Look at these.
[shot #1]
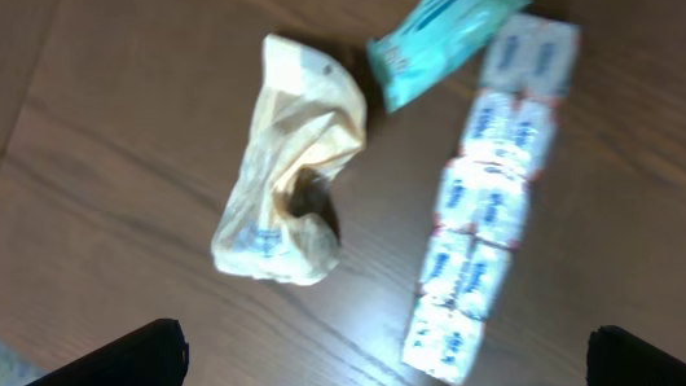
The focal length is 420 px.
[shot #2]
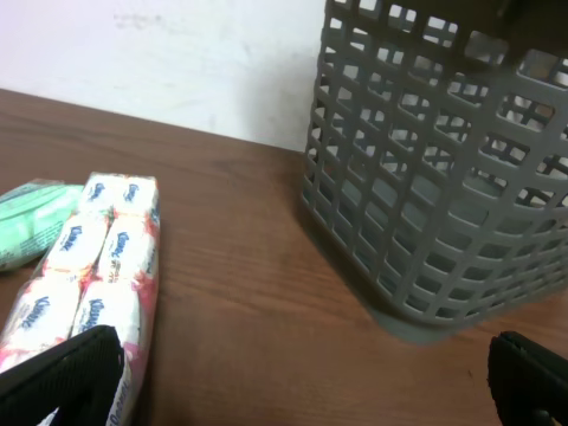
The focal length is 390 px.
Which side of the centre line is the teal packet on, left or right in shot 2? left
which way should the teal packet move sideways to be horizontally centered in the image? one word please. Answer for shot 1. left
